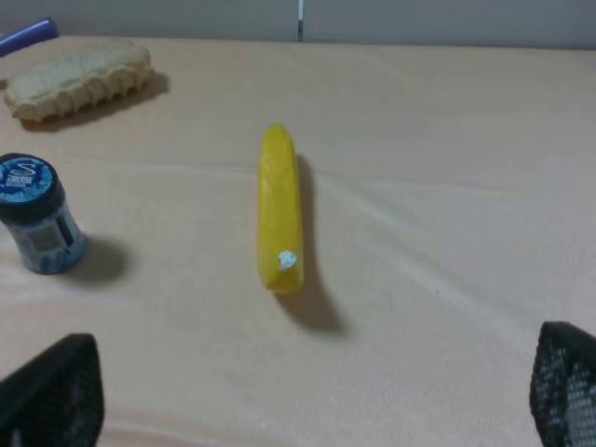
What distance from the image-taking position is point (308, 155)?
557mm

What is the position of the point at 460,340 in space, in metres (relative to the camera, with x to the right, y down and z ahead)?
(0.117, 0.085, 0.417)

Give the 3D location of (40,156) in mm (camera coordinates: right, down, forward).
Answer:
(-249, -65, 549)

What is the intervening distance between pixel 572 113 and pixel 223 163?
0.376 m

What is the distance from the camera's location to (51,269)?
17.52 inches

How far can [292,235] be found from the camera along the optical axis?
0.413m

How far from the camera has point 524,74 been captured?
0.662 meters

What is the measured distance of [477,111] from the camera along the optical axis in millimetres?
612

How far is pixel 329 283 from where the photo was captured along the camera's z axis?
44.9 cm

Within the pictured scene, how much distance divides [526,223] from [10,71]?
57.4 centimetres

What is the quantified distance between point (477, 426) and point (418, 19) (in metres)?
0.490

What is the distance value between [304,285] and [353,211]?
93mm

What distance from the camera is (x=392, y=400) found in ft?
1.262

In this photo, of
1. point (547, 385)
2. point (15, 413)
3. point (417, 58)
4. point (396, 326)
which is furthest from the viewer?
point (417, 58)

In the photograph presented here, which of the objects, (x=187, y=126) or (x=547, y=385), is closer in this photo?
(x=547, y=385)

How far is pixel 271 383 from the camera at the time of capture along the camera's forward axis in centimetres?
39.2

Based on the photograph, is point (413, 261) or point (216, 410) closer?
point (216, 410)

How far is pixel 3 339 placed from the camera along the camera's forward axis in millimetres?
411

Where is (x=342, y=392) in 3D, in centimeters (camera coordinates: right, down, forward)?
(2.9, 11.4, 38.7)

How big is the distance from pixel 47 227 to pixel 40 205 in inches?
0.86

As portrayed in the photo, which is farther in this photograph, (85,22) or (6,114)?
(85,22)

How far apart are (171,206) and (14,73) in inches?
11.71

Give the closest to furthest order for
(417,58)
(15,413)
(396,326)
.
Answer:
(15,413) < (396,326) < (417,58)
